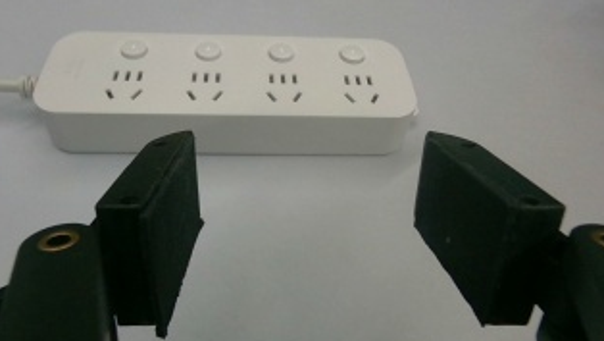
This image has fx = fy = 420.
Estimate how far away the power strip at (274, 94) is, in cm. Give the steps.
True span ~ 20.2 cm
Endpoints: (35, 91), (414, 96)
Span in pixels = sqrt((414 - 35)**2 + (96 - 91)**2) = 379 px
Distance = focal length * true span / span in pixels = 420 * 20.2 / 379 = 22.4 cm
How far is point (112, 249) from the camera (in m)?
0.076
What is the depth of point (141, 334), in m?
0.179
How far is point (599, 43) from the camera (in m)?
0.328
